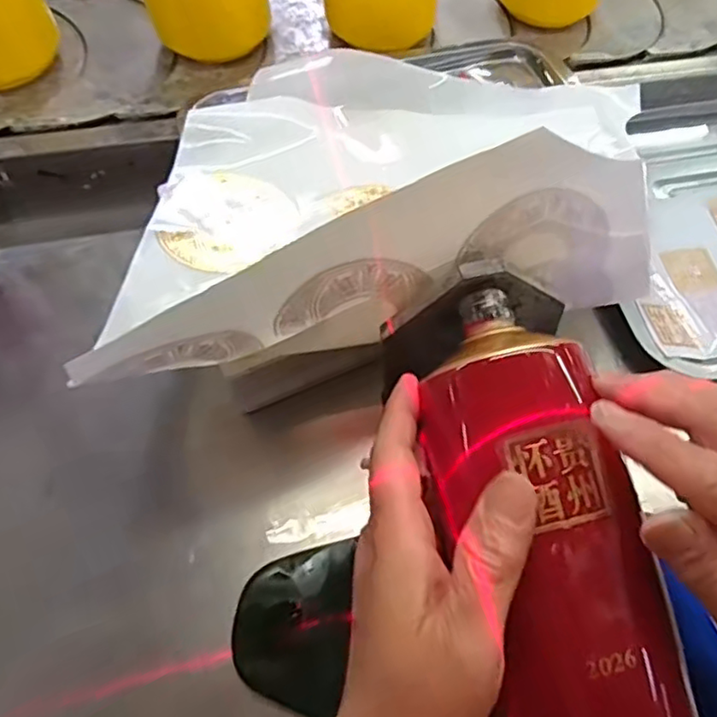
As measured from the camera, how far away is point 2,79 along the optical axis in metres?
0.511

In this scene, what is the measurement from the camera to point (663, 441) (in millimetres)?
211

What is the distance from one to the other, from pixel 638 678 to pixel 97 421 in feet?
1.074

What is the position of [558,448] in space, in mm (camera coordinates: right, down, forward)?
(78, 33, 238)

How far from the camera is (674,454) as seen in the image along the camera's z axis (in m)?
0.208

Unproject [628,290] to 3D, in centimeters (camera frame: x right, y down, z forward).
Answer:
(15.5, -3.9, 33.8)

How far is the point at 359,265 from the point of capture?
11.39 inches

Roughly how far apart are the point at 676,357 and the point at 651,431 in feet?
0.638

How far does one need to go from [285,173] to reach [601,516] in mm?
298

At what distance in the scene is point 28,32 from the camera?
1.642 feet

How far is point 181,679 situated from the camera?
332 millimetres

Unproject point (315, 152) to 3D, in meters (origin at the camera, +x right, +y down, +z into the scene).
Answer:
(-0.028, -0.145, 0.428)

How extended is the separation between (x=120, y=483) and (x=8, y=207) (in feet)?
0.827

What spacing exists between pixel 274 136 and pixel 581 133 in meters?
0.221

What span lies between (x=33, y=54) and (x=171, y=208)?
24.0 centimetres

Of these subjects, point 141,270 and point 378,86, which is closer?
point 141,270

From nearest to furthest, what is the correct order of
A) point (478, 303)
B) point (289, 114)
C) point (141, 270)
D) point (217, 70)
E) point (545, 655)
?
point (545, 655) < point (478, 303) < point (141, 270) < point (289, 114) < point (217, 70)

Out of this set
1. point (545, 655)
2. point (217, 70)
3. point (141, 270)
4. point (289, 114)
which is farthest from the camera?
point (217, 70)

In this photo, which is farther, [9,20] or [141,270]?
[9,20]

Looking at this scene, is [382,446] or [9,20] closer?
[382,446]

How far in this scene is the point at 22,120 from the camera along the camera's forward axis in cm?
49.8

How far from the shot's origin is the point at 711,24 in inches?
20.52

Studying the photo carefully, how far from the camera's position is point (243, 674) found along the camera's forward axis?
0.329 metres
